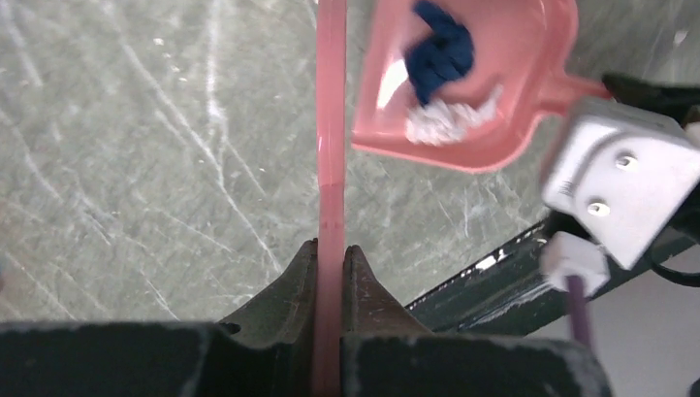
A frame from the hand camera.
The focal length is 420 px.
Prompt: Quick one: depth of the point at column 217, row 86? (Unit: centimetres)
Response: Approx. 31.4 cm

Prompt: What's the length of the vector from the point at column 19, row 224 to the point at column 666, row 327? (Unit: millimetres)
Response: Approx. 640 mm

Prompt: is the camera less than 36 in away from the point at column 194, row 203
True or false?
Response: True

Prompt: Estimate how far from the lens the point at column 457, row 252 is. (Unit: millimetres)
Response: Approx. 395 mm

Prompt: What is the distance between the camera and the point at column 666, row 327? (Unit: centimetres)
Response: Approx. 42.4 cm

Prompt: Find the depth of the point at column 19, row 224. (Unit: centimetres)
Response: Approx. 38.1 cm

